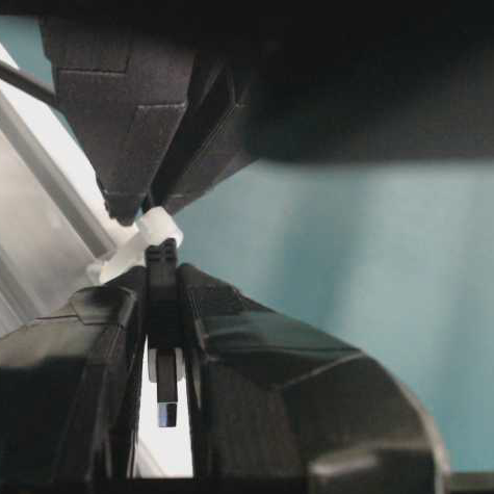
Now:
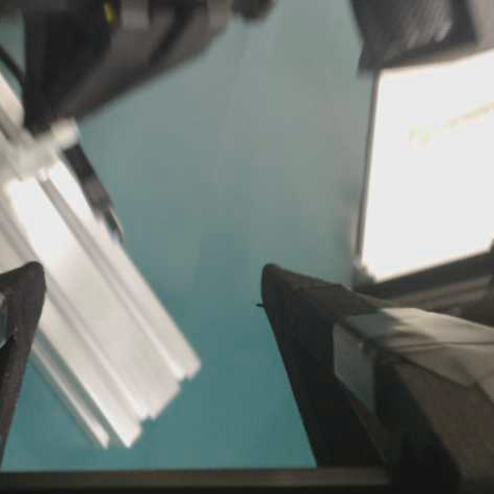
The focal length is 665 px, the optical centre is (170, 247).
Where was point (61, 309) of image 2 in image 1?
out of view
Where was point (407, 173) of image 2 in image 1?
out of view
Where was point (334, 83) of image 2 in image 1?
out of view
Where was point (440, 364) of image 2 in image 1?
on the gripper
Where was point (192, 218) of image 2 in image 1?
out of view
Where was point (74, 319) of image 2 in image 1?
out of view
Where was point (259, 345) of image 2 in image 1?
out of view
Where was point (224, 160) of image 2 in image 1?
out of view
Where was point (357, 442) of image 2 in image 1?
on the gripper
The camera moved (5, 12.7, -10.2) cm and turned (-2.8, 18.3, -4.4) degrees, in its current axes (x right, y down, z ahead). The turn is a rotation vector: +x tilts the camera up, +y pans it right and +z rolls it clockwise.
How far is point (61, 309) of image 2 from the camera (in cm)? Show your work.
In image 1: out of view, so can't triangulate
Estimated depth ≈ 29.6 cm
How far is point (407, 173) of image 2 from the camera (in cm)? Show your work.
In image 1: out of view, so can't triangulate
Estimated depth ≈ 52.9 cm
